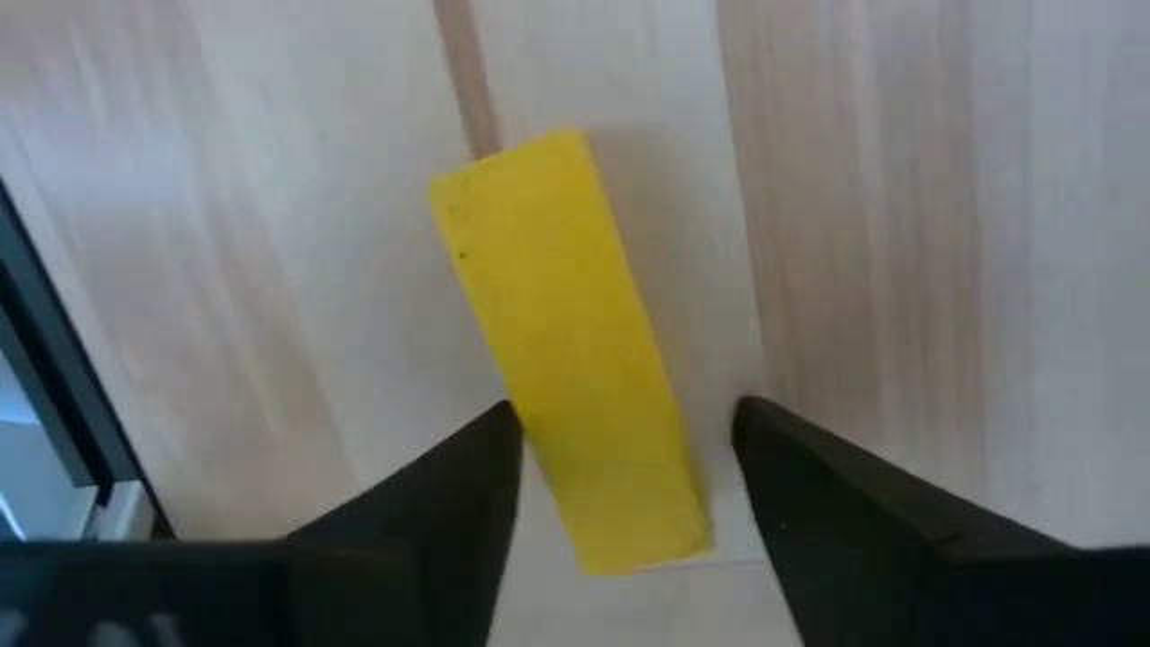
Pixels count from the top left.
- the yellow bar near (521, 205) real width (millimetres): 23
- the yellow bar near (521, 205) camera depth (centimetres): 7.8
